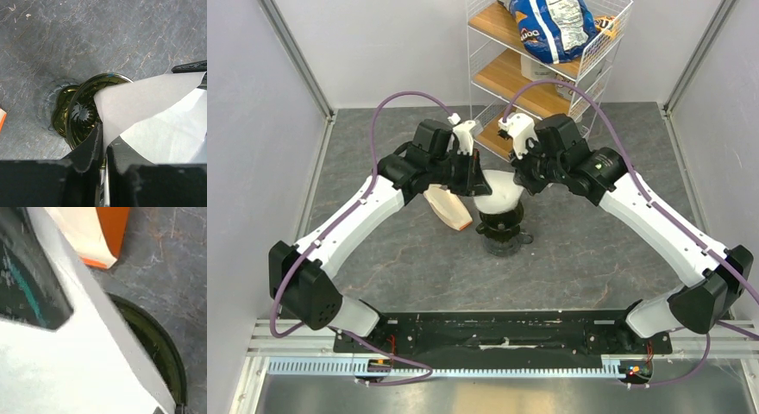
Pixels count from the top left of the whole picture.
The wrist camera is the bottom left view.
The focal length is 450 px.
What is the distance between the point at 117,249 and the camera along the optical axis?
1.287ft

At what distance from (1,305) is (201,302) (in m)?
0.26

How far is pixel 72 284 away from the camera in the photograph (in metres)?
0.16

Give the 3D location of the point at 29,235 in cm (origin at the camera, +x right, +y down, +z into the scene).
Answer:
(-2.2, -2.3, 14.9)

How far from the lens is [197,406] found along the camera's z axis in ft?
1.25

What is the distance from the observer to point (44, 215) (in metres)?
0.15

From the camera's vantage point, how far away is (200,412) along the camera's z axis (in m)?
0.38

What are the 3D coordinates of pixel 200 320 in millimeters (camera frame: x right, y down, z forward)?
(85, 9, 389)

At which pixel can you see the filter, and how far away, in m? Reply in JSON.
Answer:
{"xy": [12, 405], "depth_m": 0.163}

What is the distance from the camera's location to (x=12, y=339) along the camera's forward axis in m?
0.17

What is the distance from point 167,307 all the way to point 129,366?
0.856 ft

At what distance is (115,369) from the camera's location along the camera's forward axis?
14.2 cm

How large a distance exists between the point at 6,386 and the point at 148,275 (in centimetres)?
25.3

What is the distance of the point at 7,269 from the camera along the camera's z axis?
0.498 feet
